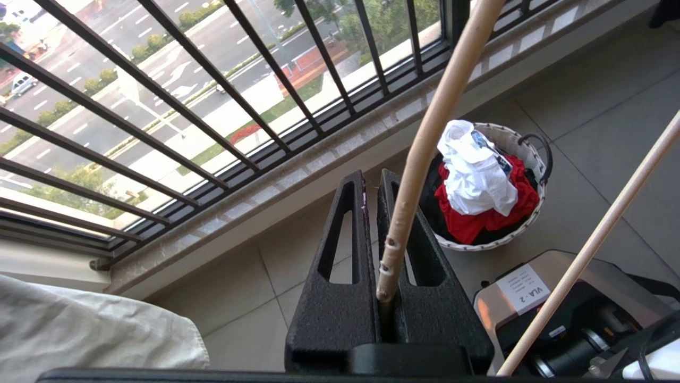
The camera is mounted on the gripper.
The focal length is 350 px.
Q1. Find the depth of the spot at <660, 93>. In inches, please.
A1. About 47.4 inches

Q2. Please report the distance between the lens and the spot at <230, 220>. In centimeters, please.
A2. About 125.0 centimeters

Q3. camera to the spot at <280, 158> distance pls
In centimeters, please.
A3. About 120.3 centimeters

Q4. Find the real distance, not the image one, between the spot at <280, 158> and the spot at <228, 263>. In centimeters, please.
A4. About 58.9 centimeters

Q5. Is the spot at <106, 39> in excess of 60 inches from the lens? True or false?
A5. False

